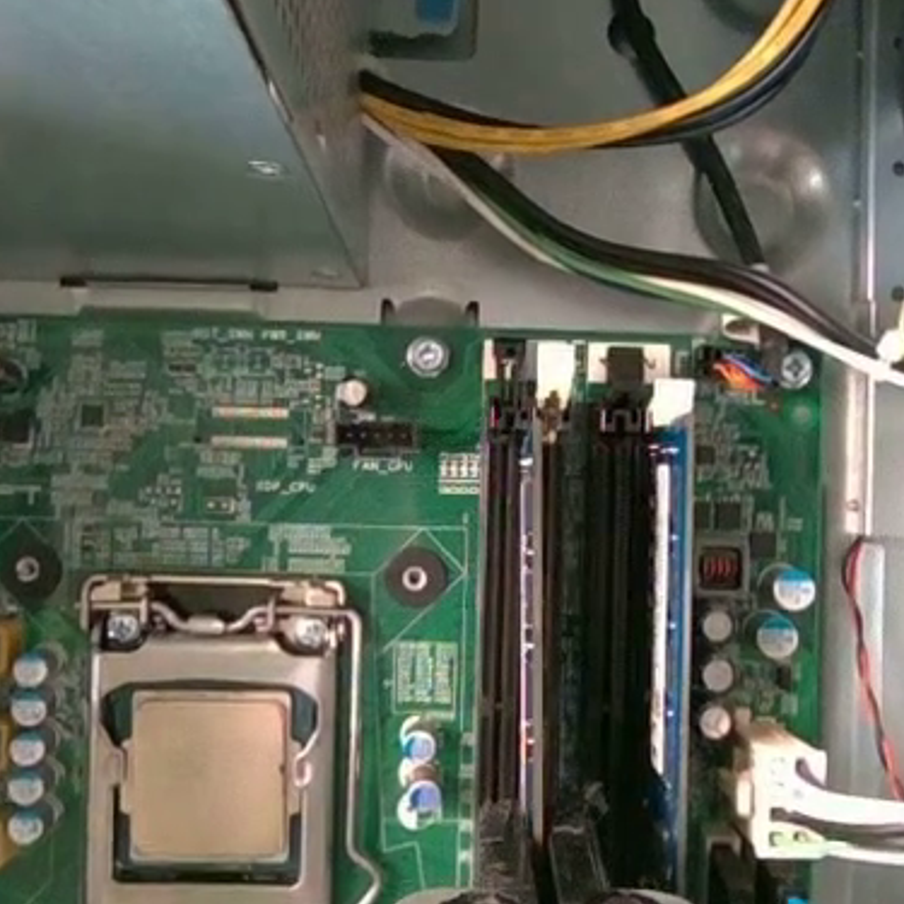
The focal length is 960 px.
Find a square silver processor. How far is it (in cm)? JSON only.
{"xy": [208, 755], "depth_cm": 18.1}
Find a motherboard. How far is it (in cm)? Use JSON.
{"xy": [138, 637], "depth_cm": 18.4}
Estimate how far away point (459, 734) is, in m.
0.187
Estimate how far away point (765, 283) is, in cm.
18.6
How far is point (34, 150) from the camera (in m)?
0.117
